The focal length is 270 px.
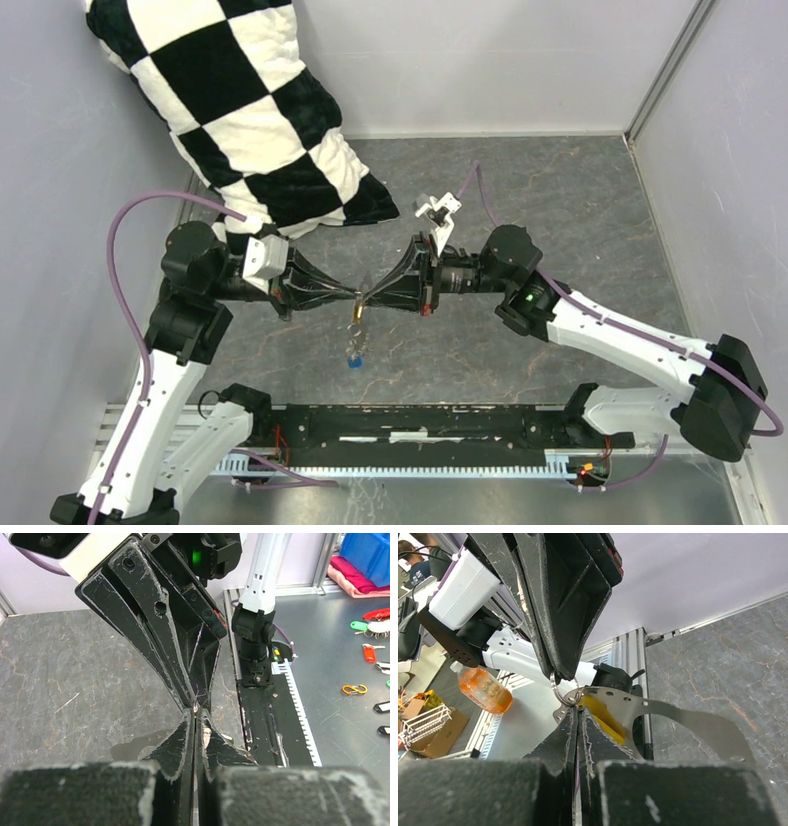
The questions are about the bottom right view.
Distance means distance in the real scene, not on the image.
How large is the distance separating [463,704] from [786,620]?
117.48 inches

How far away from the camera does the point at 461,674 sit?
764 millimetres

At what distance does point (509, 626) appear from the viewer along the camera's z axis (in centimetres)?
48.2

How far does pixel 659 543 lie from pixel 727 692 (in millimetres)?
346

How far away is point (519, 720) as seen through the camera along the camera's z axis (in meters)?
0.756

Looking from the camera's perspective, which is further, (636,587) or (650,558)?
(636,587)

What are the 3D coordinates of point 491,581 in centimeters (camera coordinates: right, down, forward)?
(-12.2, -11.8, 31.7)

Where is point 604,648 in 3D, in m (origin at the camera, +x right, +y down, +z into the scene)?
(0.033, -0.088, 0.767)

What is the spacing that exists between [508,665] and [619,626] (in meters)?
0.385

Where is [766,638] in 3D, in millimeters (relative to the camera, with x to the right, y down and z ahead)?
(327, -77, 516)

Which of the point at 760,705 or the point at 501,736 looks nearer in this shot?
the point at 760,705

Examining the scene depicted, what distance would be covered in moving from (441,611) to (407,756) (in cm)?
246.0

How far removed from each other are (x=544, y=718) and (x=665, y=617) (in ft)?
1.363

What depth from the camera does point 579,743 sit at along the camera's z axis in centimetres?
9.6

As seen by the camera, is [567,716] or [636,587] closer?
[567,716]

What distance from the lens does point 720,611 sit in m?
0.684

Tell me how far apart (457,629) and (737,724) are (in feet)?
1.578

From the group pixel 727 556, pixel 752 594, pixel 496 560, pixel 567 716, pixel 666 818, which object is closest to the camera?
pixel 666 818

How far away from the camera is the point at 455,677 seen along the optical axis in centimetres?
355.2

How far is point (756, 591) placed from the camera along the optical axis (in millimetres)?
643

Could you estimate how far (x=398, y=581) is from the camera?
13.671 feet

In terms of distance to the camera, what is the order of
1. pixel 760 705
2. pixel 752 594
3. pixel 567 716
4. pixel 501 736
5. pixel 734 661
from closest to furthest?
pixel 567 716 → pixel 760 705 → pixel 734 661 → pixel 752 594 → pixel 501 736

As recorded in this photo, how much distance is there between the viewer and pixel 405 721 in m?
2.400
